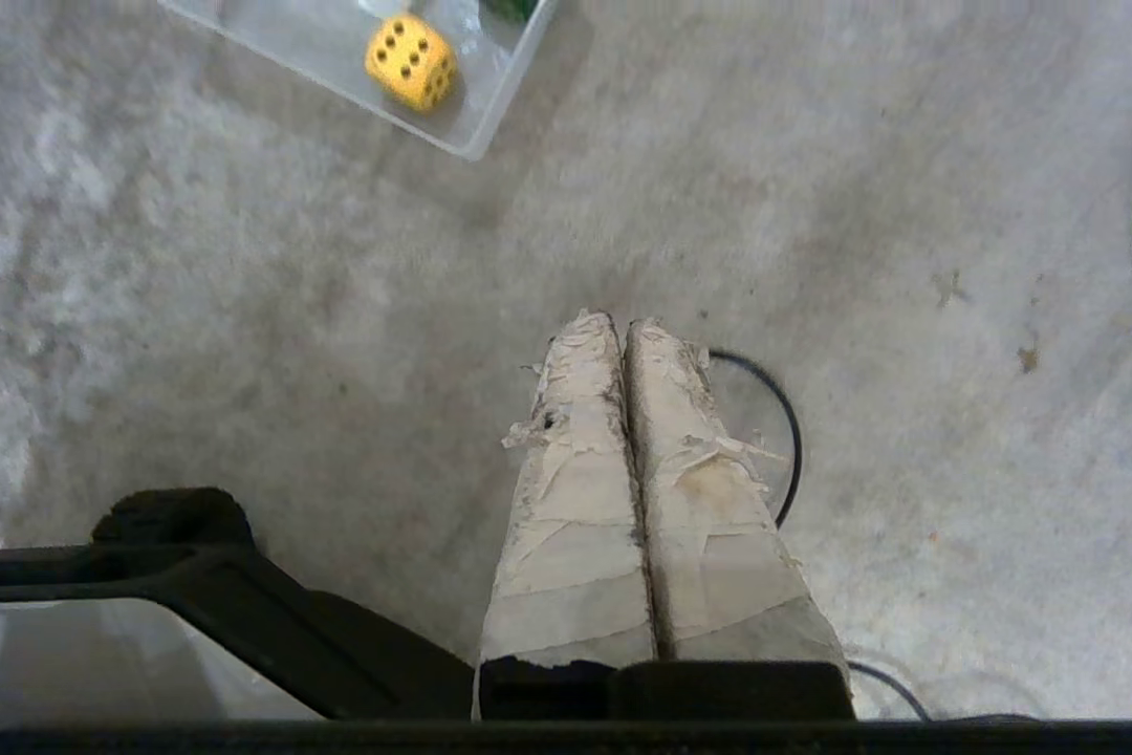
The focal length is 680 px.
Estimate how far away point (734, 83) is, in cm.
52.7
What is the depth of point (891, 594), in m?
0.556
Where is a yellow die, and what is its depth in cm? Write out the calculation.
Location: (413, 61)
Endpoints: (383, 90), (441, 35)
Span in the image = √((441 − 383)² + (90 − 35)²) = 80 px
Physical span ≈ 5.7 cm
Distance = focal length × physical span ÷ span in the image = 680 × 5.7 ÷ 80 = 48.5 cm
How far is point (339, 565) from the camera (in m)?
0.574
